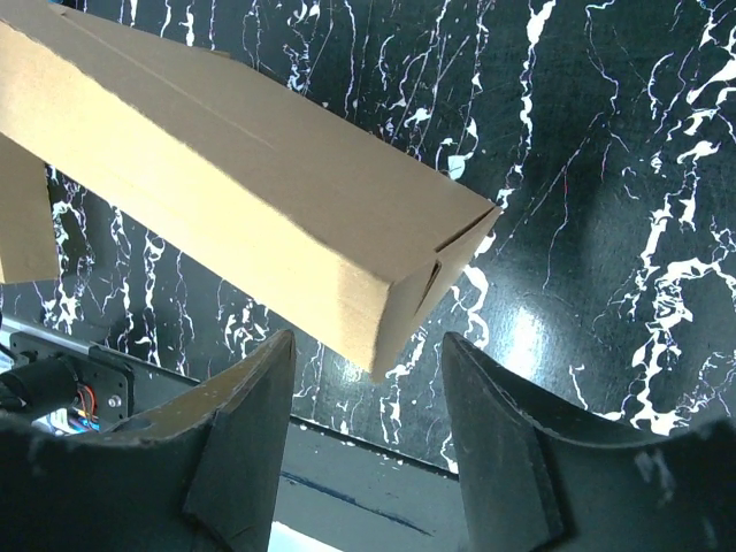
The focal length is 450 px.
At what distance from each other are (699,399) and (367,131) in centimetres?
31.4

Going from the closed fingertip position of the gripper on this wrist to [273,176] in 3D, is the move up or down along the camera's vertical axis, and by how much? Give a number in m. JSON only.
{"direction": "up", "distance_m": 0.064}

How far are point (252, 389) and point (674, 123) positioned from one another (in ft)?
1.054

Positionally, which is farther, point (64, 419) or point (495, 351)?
point (64, 419)

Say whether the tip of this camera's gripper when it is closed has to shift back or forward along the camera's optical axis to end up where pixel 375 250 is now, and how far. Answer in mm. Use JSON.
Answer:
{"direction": "forward", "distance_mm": 27}

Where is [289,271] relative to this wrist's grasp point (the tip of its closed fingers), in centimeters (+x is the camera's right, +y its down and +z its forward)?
(-3.2, -2.3, 3.5)

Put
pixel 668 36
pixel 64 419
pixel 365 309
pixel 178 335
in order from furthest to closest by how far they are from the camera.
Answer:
pixel 64 419
pixel 178 335
pixel 668 36
pixel 365 309

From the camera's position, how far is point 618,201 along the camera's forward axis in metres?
0.310

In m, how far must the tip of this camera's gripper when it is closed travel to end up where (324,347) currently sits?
0.271

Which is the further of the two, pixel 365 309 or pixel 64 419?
pixel 64 419

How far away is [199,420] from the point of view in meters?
0.075

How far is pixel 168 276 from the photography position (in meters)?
0.466

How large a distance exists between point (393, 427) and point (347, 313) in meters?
0.255

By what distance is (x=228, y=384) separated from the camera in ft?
0.314

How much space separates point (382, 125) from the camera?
358mm

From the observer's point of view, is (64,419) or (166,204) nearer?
(166,204)

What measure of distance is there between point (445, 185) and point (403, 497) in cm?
28.2

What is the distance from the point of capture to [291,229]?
0.172 meters

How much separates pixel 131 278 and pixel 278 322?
18.7 cm

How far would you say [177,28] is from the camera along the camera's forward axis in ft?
1.346

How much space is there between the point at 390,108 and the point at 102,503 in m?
0.348

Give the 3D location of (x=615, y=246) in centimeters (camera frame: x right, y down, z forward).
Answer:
(17.1, -2.4, 31.5)

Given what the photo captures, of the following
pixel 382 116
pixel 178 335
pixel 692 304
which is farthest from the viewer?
pixel 178 335

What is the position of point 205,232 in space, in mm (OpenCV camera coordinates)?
(-73, -21, 196)

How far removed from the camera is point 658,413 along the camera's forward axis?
0.324 metres

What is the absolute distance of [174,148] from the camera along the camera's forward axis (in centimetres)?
18.2

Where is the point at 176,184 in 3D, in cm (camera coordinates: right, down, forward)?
(-8.3, -4.1, 19.0)
